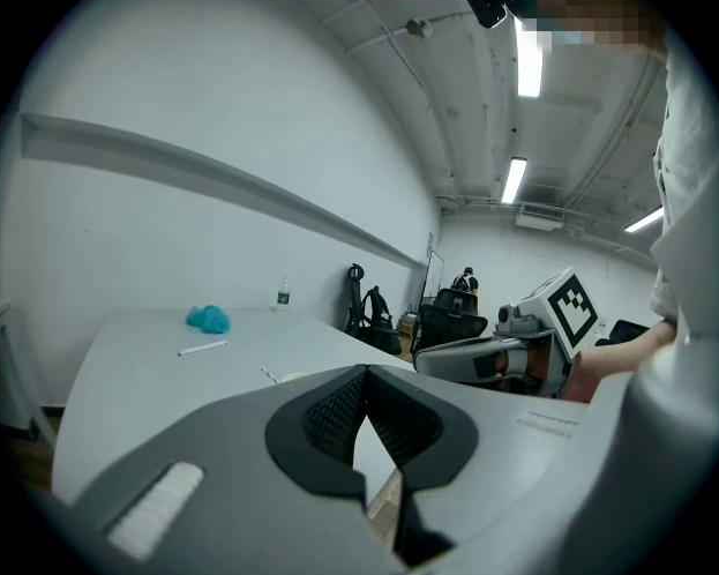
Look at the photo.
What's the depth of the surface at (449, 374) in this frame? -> 0.5 feet
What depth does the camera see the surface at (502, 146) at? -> 5.4 feet
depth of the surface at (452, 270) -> 12.8 feet
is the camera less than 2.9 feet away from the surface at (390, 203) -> No
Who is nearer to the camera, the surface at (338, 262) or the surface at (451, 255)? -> The surface at (338, 262)
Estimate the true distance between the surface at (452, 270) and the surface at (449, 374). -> 14.4 feet
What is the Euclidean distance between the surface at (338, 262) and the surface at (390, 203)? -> 3.3 feet
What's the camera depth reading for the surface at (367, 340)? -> 5.2 feet
